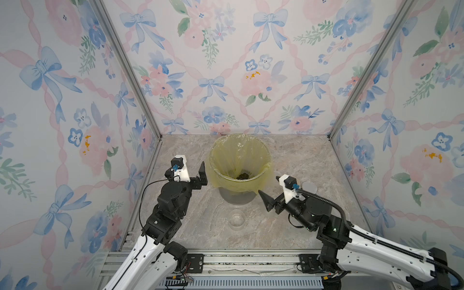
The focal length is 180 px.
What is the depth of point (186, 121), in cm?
117.9
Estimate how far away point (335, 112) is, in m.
1.124
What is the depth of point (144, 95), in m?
1.028
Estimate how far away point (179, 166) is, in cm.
55.5
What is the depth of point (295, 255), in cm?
79.4
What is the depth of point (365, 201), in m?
0.955
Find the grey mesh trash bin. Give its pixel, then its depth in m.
(237, 198), 0.951 m
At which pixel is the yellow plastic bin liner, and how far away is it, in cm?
(246, 158), 89.6 cm
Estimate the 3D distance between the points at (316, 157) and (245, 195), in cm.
52.1
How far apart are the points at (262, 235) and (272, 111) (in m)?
0.717
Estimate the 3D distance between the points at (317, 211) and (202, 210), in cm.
58.4
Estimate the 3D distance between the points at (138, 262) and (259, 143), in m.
0.608
